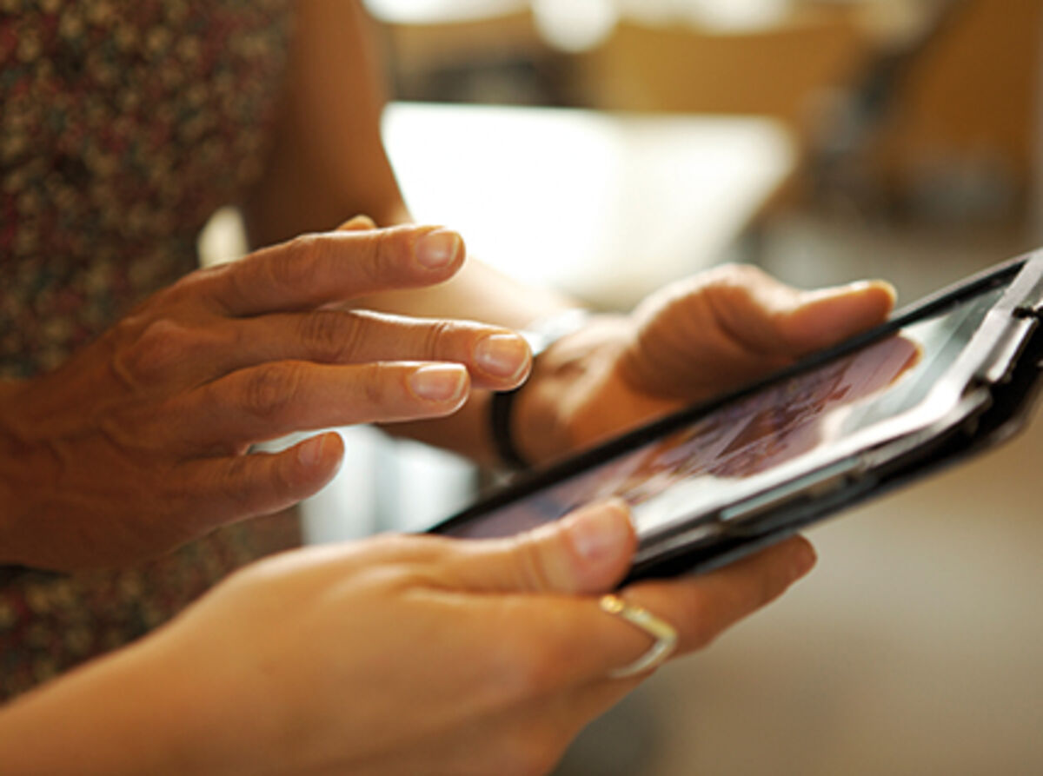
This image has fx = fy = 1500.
Input: width of the gold ring at (647,626)? (in m)
Output: 0.020 m
